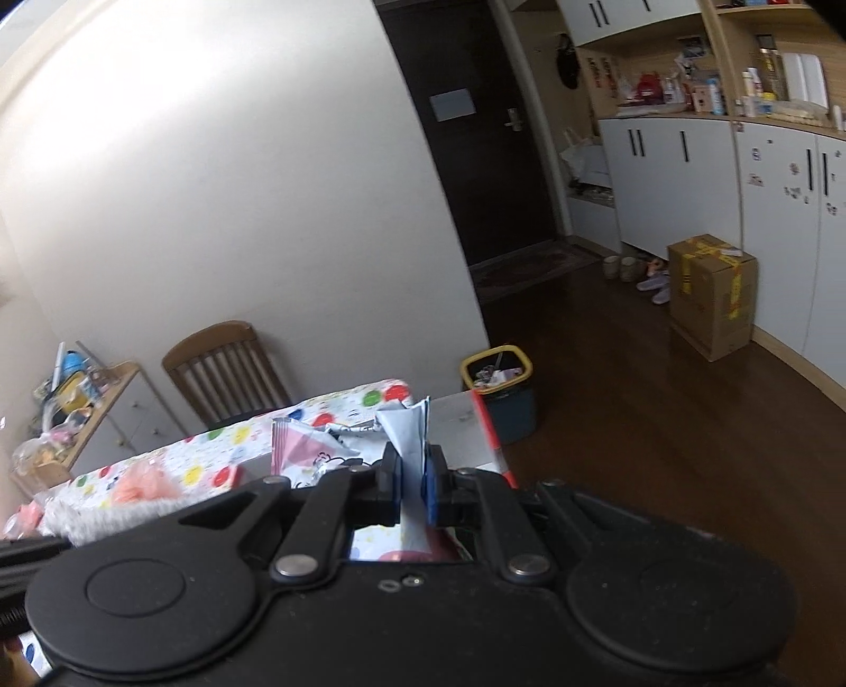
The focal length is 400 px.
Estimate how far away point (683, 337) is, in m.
1.433
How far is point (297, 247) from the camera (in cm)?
114.5
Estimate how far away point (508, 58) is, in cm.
210.9
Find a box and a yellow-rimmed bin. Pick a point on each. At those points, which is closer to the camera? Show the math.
Box: at (712, 277), depth: about 109.3 cm
Yellow-rimmed bin: at (509, 401), depth: about 124.9 cm
Compare the depths: 109.3 < 124.9
Closer: box
